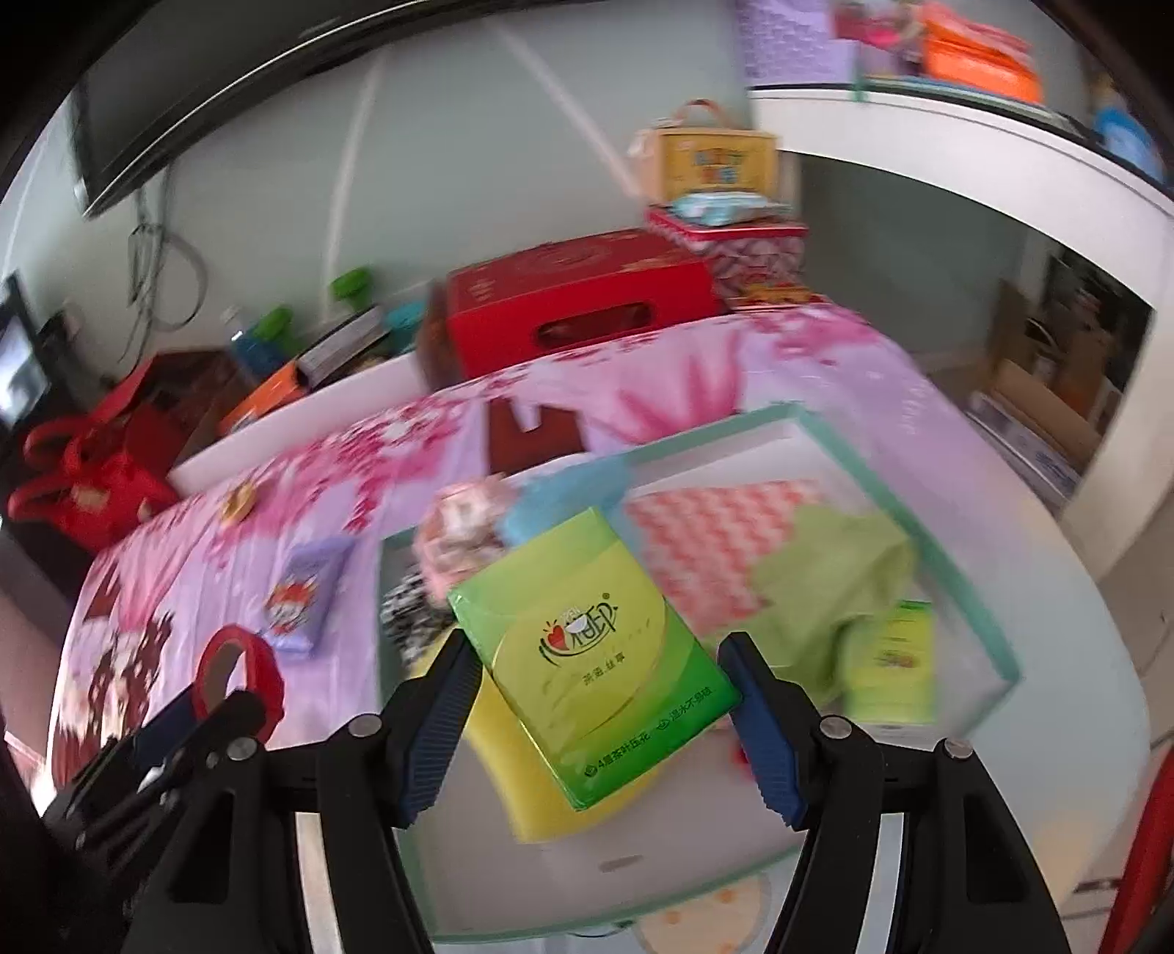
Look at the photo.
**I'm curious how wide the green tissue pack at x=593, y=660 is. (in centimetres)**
4.3cm

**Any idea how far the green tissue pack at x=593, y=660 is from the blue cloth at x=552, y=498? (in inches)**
3.3in

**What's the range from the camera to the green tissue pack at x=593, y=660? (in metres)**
0.098m

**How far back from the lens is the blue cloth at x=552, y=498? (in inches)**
6.7in

